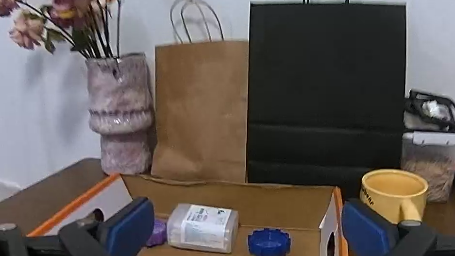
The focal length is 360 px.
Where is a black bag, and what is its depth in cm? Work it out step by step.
Position in the image: (325, 92)
Edge pixels: (249, 69), (404, 73)
Span in pixels = sqrt((404 - 249)^2 + (73 - 69)^2) = 155 px
Real span: about 24.9 cm
Distance = focal length * real span / span in pixels = 360 * 24.9 / 155 = 57.8 cm
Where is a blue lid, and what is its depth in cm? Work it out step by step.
Position in the image: (268, 243)
Edge pixels: (247, 244), (291, 244)
Span in pixels = 291 - 247 = 44 px
Real span: about 5.4 cm
Distance = focal length * real span / span in pixels = 360 * 5.4 / 44 = 44.2 cm
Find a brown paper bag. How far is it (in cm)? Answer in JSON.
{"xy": [198, 108], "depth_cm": 66.5}
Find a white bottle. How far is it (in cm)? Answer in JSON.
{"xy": [205, 228], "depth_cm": 43.3}
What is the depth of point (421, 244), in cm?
7.8
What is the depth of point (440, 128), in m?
0.527
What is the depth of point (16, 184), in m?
0.972
